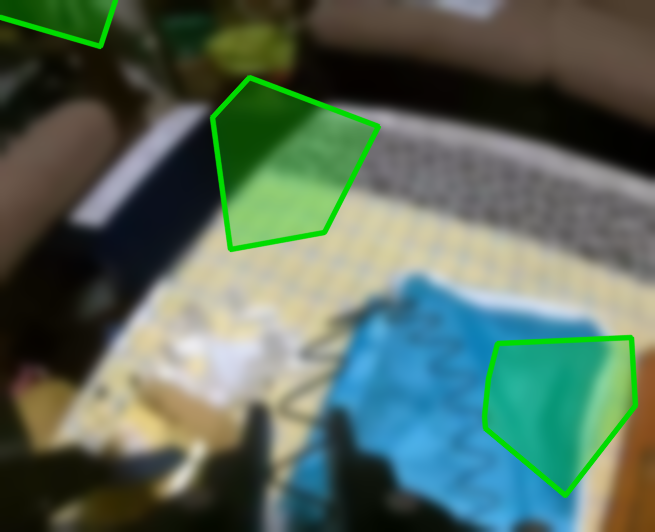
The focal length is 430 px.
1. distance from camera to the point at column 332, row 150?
Roughly 0.555m.
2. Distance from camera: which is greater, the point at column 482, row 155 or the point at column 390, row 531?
The point at column 482, row 155 lies farther out.
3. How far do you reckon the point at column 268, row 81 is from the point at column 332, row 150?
Straight line: 0.876m.
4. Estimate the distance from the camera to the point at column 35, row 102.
That's 0.716m.
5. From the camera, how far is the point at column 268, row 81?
1.289m, roughly.
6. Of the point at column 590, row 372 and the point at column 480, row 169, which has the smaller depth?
The nearer one is the point at column 590, row 372.
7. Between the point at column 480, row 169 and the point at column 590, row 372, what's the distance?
It's about 0.330m.
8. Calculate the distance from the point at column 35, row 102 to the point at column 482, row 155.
About 0.856m, straight-line.
